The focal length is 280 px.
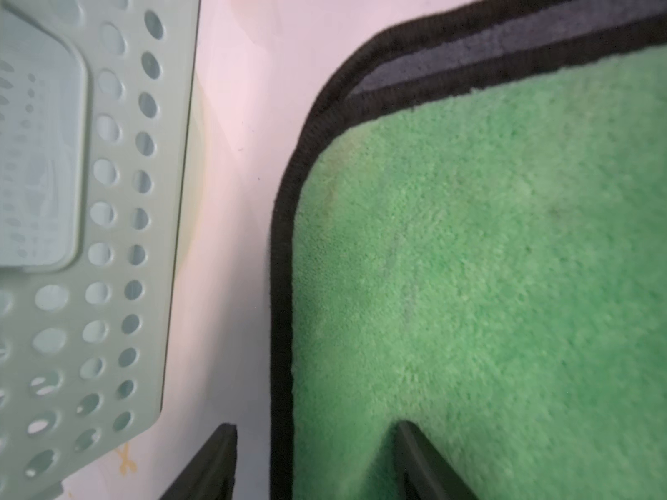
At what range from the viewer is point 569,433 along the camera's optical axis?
0.08 m

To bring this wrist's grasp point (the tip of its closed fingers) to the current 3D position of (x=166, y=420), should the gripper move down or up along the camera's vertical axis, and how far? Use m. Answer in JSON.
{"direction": "down", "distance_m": 0.032}

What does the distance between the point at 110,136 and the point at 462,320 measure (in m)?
0.14

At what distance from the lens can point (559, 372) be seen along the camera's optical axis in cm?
8.0

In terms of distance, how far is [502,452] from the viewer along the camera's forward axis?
0.09 meters

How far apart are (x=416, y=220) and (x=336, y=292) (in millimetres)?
38

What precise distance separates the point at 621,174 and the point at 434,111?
0.05m

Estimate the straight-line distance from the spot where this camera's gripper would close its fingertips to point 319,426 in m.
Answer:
0.02

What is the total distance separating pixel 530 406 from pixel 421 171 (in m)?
0.07

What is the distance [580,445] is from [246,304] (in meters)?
0.12

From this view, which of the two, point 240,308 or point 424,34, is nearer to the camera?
point 424,34

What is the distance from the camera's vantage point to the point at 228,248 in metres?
0.13

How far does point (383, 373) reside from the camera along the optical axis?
3.87 inches

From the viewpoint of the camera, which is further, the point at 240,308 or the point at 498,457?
the point at 240,308

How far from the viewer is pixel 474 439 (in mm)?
88

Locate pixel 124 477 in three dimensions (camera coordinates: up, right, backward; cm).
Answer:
(-12.8, -12.6, -15.6)

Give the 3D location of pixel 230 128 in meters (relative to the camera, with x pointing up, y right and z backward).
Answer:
(0.052, -0.047, -0.127)

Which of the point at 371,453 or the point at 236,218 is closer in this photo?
the point at 371,453

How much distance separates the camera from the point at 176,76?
0.408 feet

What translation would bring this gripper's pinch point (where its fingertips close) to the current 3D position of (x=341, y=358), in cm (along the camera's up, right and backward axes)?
(1.6, 0.8, -1.1)

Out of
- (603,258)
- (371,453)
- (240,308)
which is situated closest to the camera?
(603,258)

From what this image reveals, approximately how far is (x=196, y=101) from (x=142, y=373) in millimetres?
125

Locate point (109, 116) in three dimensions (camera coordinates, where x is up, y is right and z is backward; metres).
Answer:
(0.046, -0.083, -0.100)

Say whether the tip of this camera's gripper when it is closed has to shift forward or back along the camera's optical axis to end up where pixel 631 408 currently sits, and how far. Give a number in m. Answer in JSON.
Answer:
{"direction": "back", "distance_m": 0.019}

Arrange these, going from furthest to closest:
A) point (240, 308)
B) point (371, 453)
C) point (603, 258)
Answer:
point (240, 308) > point (371, 453) > point (603, 258)

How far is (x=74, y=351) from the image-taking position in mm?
99

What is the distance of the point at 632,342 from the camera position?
0.07 meters
